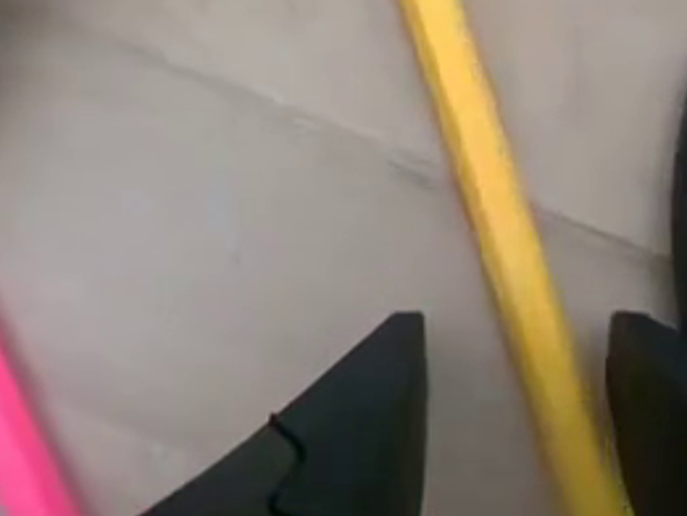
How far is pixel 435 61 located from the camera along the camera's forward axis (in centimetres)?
11.5

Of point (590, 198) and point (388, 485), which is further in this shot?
point (590, 198)

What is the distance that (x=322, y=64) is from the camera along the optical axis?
12.0 cm

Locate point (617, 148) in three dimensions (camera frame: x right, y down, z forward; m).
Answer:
(0.038, -0.015, 0.114)

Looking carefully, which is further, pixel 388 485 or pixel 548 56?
pixel 548 56

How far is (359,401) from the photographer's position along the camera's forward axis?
3.15 inches

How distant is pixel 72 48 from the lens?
123 mm

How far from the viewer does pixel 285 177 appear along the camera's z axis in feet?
0.385

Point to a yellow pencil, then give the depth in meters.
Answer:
(464, 146), 0.112 meters

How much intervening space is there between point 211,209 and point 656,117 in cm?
6.3

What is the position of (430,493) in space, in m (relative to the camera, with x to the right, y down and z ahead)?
(0.011, 0.030, 0.108)

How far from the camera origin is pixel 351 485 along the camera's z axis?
6.5 cm

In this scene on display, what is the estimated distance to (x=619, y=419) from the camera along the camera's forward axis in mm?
100

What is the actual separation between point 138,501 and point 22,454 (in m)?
0.015

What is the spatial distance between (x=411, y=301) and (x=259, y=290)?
0.020m

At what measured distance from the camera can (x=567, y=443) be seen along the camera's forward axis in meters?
0.105
